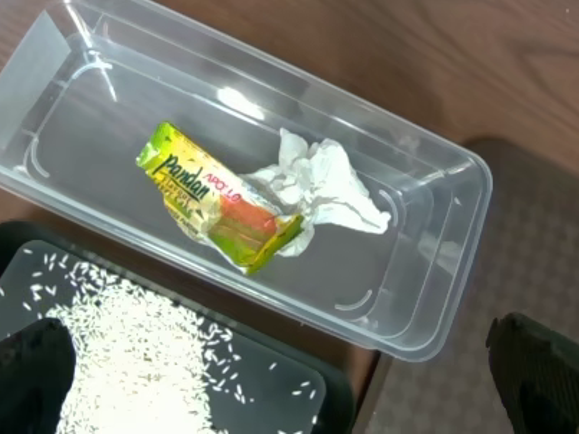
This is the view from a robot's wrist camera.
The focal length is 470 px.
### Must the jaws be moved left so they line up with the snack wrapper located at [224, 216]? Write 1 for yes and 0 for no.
1

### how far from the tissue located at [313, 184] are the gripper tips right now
around 0.247 m

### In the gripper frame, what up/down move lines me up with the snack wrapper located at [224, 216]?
down 0.101 m

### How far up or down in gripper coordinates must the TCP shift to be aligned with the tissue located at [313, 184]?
down 0.083 m

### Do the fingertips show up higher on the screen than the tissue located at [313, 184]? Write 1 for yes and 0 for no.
0

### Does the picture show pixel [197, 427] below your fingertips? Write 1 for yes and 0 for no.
1

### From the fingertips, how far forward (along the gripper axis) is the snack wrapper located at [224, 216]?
around 0.218 m

